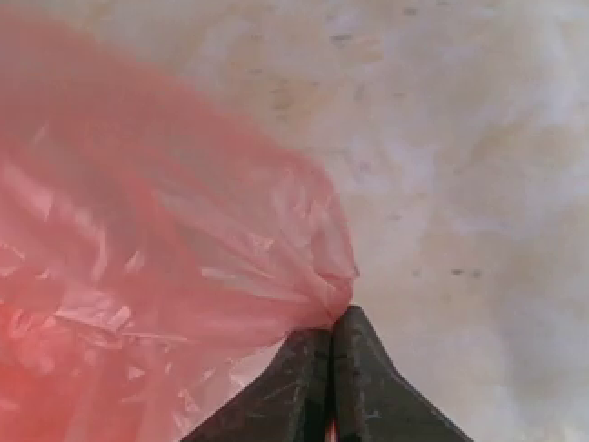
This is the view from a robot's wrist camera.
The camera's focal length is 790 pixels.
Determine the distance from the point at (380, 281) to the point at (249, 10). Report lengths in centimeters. 10.0
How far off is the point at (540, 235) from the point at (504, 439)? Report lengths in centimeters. 6.1
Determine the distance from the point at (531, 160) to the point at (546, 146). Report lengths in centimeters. 0.6
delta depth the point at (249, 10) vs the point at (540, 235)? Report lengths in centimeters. 4.1
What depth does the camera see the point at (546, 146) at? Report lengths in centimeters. 22.1
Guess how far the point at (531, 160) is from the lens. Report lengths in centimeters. 22.3
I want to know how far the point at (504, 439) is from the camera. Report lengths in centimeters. 22.7
